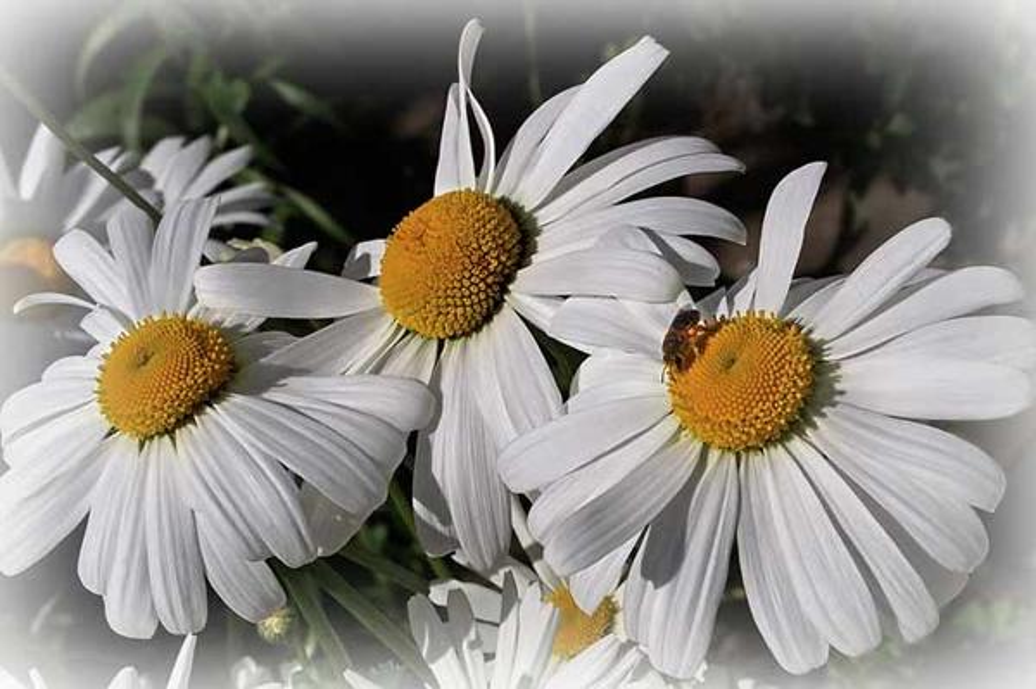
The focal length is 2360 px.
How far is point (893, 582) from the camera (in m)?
0.327
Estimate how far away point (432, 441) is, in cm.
35.2
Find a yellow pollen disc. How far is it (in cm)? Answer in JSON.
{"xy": [451, 265], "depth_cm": 35.7}
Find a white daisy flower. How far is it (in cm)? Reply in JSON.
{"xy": [501, 282], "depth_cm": 36.1}
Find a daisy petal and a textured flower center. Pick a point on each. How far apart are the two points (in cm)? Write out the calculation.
Daisy petal: pixel (693, 568), depth ≈ 33.3 cm
Textured flower center: pixel (741, 380), depth ≈ 33.8 cm
Difference across the image ≈ 2.8 cm
Depth difference = 33.8 - 33.3 = 0.5 cm
Straight-line distance = √(difference across the image² + depth difference²) = √(2.8² + 0.5²) = 2.8 cm
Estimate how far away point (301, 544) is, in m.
0.341
